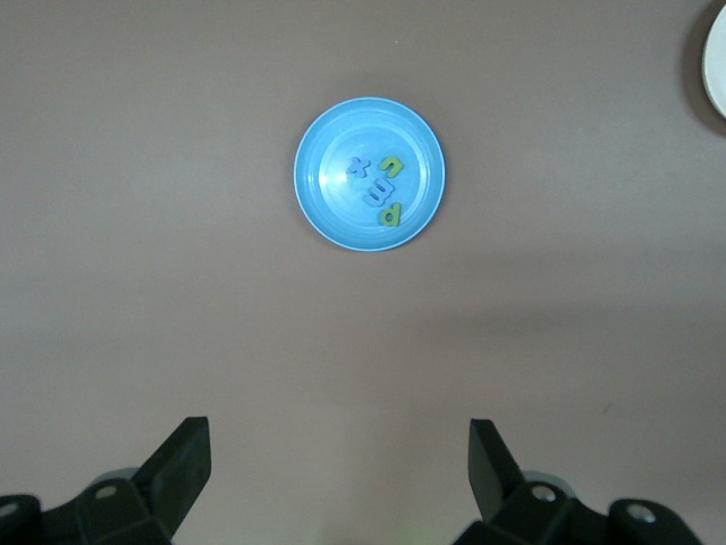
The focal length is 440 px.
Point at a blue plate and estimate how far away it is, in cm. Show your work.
Pixel: (369, 161)
Edges: (369, 98), (369, 250)
Span in the image = 250 − 98 = 152 px
True span ≈ 19.8 cm
Distance = focal length × true span / span in the image = 440 × 19.8 / 152 = 57.3 cm
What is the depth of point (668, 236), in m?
0.608
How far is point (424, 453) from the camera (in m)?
0.664
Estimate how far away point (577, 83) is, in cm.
58.0
